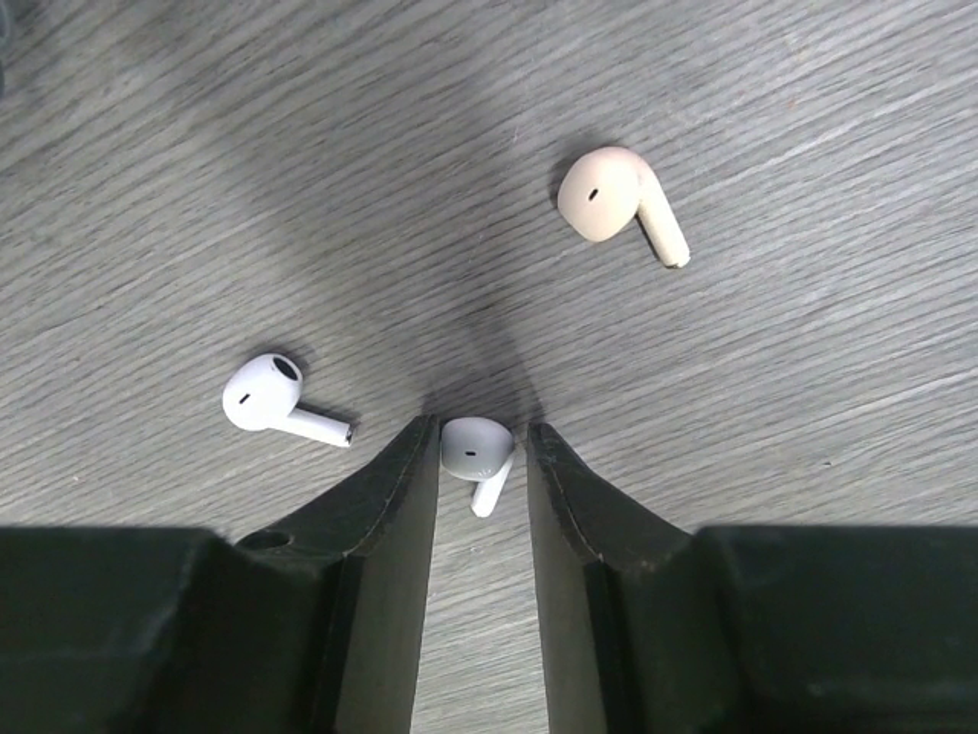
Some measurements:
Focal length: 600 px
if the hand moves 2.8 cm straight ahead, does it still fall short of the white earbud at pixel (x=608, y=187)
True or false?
false
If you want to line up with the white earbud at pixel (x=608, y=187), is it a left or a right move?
right
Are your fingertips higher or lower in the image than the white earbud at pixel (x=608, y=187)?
lower
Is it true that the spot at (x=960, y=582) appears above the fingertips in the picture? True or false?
false
